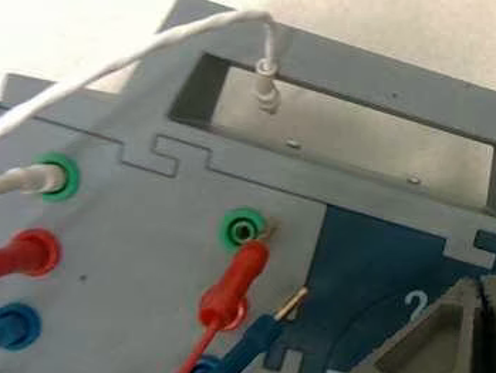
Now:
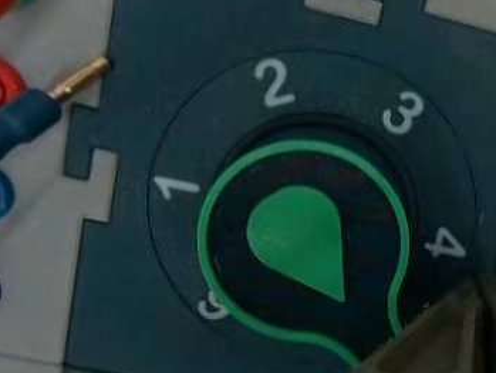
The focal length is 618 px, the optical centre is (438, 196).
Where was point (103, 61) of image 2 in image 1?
[304, 290]
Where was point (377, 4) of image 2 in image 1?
[492, 255]
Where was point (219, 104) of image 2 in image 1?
[378, 320]
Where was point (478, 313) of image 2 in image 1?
on the gripper
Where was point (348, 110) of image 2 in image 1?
hidden
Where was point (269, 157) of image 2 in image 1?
hidden
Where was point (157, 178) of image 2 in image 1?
[328, 370]
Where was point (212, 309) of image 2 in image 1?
out of view
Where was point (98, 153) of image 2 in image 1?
[290, 352]
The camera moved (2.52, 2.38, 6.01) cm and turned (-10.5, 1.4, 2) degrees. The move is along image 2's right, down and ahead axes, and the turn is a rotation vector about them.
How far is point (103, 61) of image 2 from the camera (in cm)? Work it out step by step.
Same point in image 1: (304, 290)
Lens distortion: small
Without the rotation = (304, 290) rotated by (10.5, -1.4, -2) degrees = (291, 181)
Shift in x = 291 − 103 = 188 px
Pixels from centre = 291 − 438 = -147 px
Depth = (focal length × move right − pixels from centre × move ahead) ÷ shift = (618 × 2.52 − (-147) × 6.01) ÷ 188 = (1557.36 − (-883.47)) ÷ 188 = 2440.83 ÷ 188 = 13.0 cm
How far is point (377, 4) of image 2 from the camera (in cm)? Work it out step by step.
Same point in image 1: (492, 255)
Lens distortion: small
Without the rotation = (492, 255) rotated by (10.5, -1.4, -2) degrees = (477, 140)
Shift in y = 140 − 4 = 136 px
Pixels from centre = 140 − 196 = -56 px
Depth = (focal length × move down − pixels from centre × move ahead) ÷ shift = (618 × 2.38 − (-56) × 6.01) ÷ 136 = (1470.84 − (-336.56)) ÷ 136 = 1807.4 ÷ 136 = 13.3 cm
